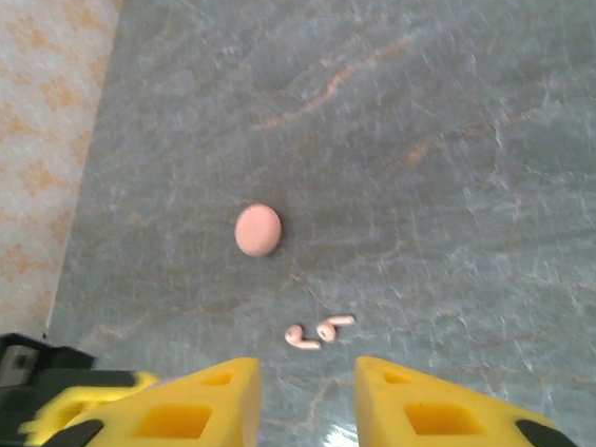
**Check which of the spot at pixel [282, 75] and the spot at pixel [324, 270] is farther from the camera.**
the spot at pixel [282, 75]

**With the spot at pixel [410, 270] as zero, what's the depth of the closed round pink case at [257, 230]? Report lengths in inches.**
approx. 2.9 inches

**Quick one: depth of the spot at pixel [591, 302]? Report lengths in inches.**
approx. 9.5 inches

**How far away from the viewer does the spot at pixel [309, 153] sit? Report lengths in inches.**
approx. 15.3 inches

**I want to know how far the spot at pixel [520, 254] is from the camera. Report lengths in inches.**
approx. 10.6 inches

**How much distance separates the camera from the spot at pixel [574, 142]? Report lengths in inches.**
approx. 10.3 inches

